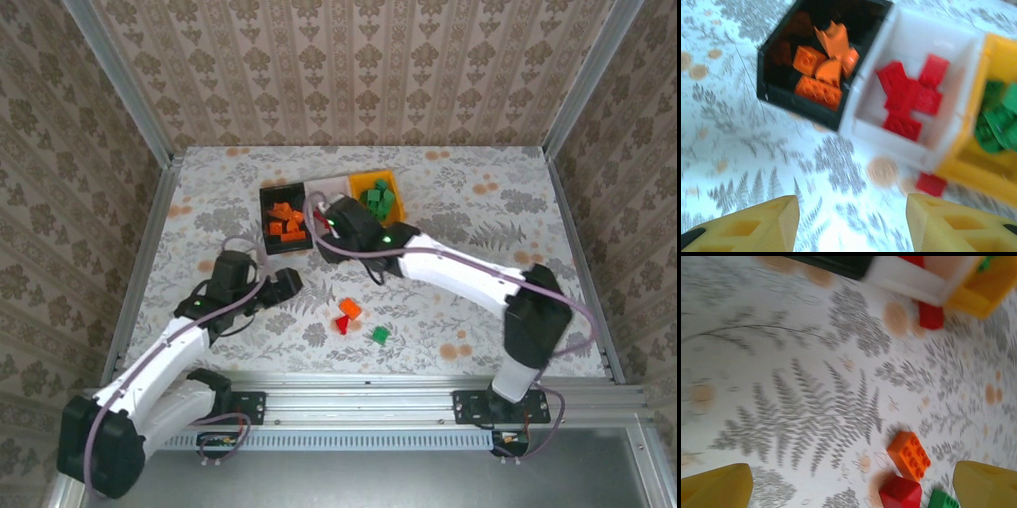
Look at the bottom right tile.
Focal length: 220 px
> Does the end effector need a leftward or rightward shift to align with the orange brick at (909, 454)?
I'm going with right.
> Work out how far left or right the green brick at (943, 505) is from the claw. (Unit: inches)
Should be 4 in to the right.
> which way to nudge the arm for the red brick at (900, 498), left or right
Right, I think.
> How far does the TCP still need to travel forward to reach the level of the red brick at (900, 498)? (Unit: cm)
8 cm more.
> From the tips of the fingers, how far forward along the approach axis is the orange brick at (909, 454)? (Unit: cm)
About 11 cm.
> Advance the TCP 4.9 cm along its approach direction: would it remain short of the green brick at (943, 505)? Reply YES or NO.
YES
